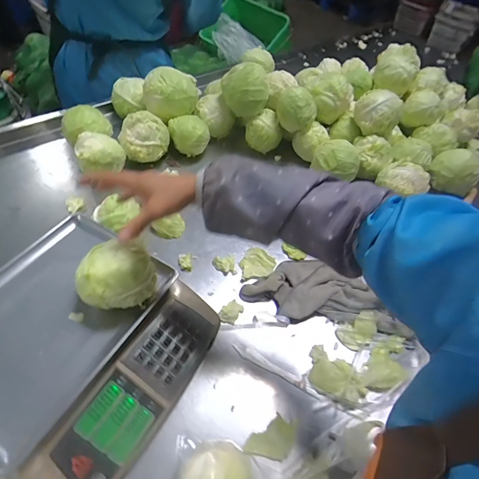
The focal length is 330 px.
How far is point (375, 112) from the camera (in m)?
0.827
